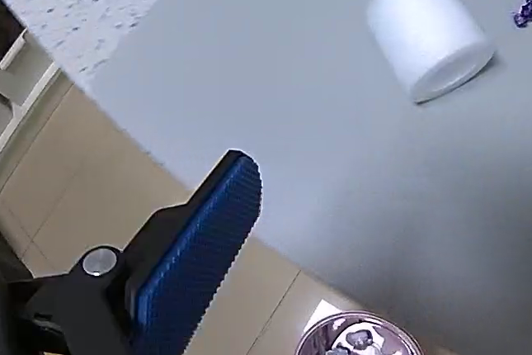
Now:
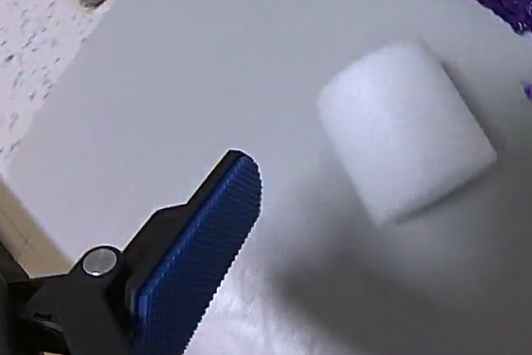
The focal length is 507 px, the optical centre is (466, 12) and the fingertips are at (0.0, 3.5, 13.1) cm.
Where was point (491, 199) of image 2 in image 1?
[491, 91]
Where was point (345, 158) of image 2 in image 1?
[386, 49]
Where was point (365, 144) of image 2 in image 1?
[403, 38]
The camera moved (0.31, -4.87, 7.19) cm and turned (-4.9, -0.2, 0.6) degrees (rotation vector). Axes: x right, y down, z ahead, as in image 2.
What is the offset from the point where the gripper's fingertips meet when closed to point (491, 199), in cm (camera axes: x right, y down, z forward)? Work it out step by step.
Match in image 1: (491, 91)
Lens distortion: small
With the camera's turn undone = (491, 91) rotated by (4.9, 0.2, -0.6) degrees = (493, 47)
Parallax in y = 47 - 199 = -152 px
Pixels from centre = 47 - 12 = 35 px
Depth = (focal length × move down - pixels from centre × move ahead) / parallax = (507 × (-4.87) - 35 × 7.19) / (-152) = (-2469.09 - 251.65) / (-152) = -2720.74 / (-152) = 17.9 cm
Right of the camera ≈ 1.0 cm
Down from the camera ≈ 6.9 cm
From the fingertips = (right, down, depth) - fingertips = (1.0, 6.9, 17.9) - (0.0, 3.5, 13.1) = (1.0, 3.4, 4.8) cm
Between the fingers? no
